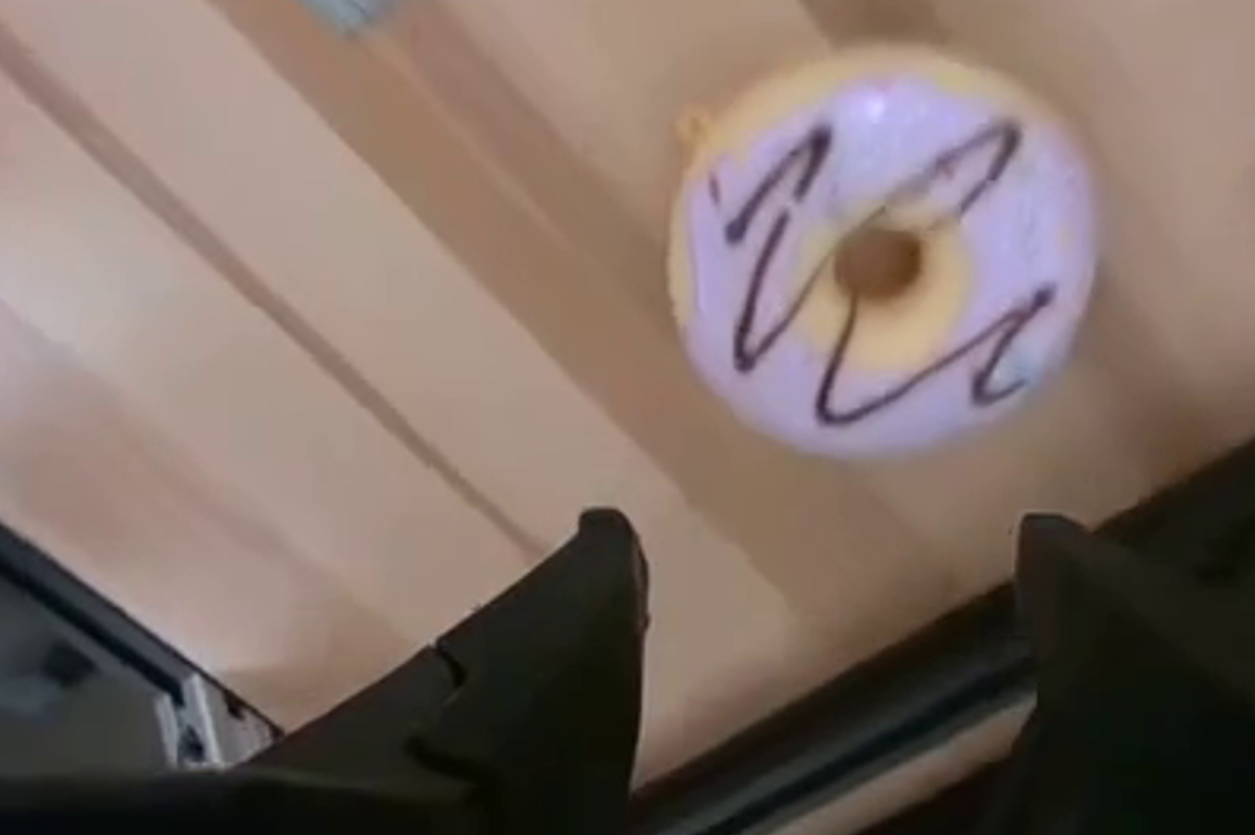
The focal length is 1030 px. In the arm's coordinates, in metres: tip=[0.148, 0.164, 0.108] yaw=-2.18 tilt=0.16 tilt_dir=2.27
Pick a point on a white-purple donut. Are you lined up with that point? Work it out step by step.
White-purple donut: at (883, 251)
Going straight down, the gripper lands at: (814, 219)
Gap right in the picture ≈ 0.015 m
Gap up in the picture ≈ -0.011 m
Picture right, in the arm's axes = (cos(yaw), sin(yaw)) = (cos(-2.18), sin(-2.18)) = (-0.572, -0.820)
Picture up, in the arm's axes = (-sin(yaw), cos(yaw)) = (0.820, -0.572)
Move = gap right * picture right + gap up * picture up = 0.015 * (-0.572, -0.820) + (-0.011) * (0.820, -0.572) = (-0.018, -0.006) m
New position = tip + move = (0.148, 0.164) + (-0.018, -0.006) = (0.130, 0.158) m
Distance to move = sqrt((-0.018)^2 + (-0.006)^2) = 0.019 m
Lined up (within 0.02 m)? 0.019 < 0.02, so yes
